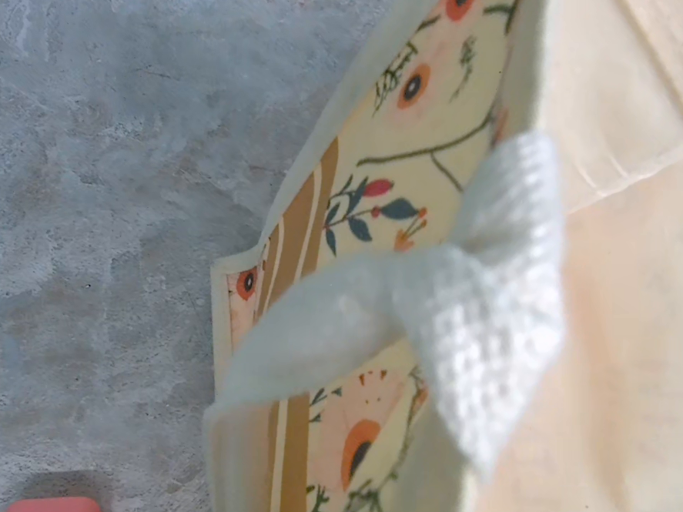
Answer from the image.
[request] In terms of depth, which comes first from the camera: the surface at x=256, y=219 or the surface at x=183, y=405?
[reply] the surface at x=183, y=405
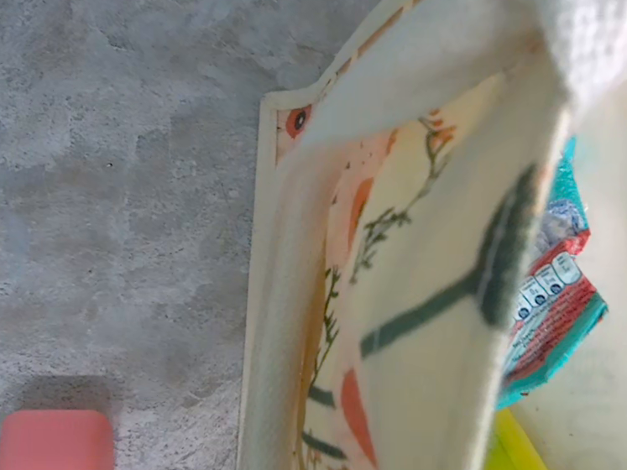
[request] In terms of depth, which comes first from the camera: the surface at x=562, y=123 or the surface at x=150, y=264?
[reply] the surface at x=562, y=123
